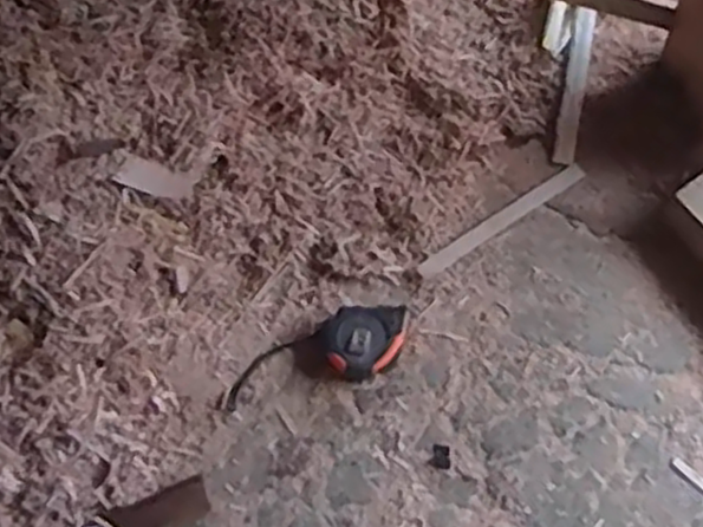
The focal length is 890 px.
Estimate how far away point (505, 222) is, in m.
1.00
